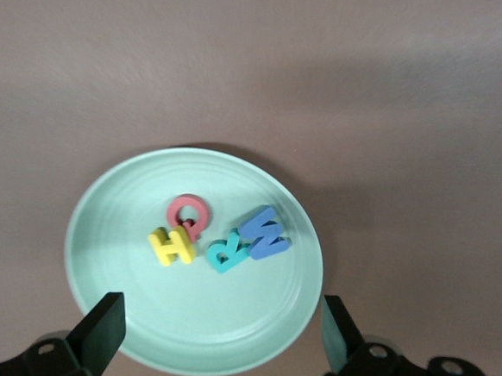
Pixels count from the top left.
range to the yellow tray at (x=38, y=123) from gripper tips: Not in the image.
